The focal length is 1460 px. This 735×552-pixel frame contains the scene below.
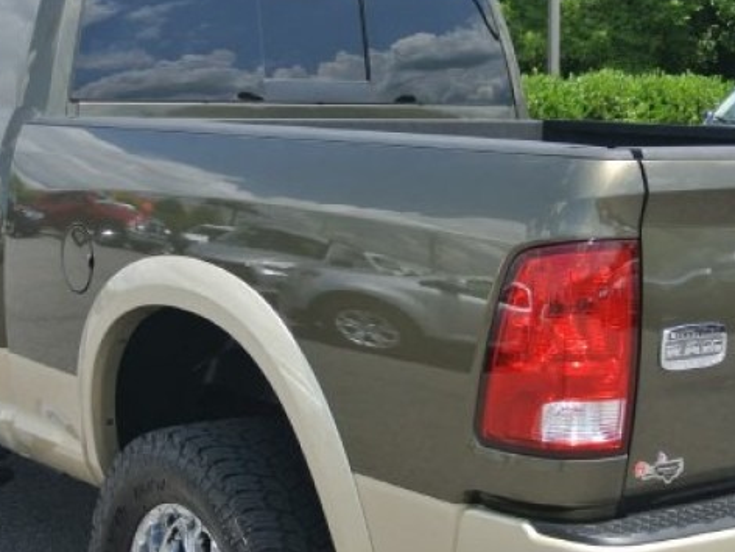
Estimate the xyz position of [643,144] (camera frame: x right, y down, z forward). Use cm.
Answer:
(92, -44, 488)

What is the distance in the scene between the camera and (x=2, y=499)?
553cm

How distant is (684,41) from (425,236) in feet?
107

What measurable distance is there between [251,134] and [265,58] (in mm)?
1268

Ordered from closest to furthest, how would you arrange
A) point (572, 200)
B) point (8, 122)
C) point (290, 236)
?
point (572, 200)
point (290, 236)
point (8, 122)

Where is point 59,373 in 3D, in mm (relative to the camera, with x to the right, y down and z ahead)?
(-788, 250, 3745)

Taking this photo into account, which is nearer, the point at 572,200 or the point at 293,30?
the point at 572,200

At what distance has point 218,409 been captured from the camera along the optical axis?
3866mm

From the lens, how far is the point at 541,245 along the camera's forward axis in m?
2.54

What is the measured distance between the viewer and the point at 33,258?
3.80 meters

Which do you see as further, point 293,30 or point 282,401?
point 293,30

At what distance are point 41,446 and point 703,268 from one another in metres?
2.01

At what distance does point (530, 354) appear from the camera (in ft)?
8.37

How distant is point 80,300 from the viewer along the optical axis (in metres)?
3.64

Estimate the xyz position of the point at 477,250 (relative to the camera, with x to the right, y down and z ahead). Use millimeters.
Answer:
(198, -46, 2627)

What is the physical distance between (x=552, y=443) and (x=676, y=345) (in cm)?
29

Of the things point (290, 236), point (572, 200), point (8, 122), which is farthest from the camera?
point (8, 122)

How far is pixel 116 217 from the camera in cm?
350

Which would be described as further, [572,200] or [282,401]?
[282,401]

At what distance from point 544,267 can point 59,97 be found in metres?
1.90

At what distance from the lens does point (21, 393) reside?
3944 mm

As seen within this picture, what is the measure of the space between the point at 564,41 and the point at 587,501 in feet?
107

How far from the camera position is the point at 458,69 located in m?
5.01
